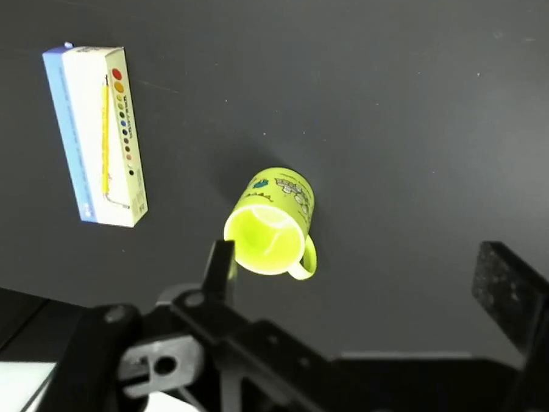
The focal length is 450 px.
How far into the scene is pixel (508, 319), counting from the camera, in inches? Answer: 5.5 in
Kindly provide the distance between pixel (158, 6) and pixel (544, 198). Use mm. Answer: 463 mm
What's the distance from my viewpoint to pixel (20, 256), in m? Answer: 0.689 m
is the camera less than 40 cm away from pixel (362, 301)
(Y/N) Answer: N
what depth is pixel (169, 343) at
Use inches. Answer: 4.3 in
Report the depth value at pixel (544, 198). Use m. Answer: 0.488 m
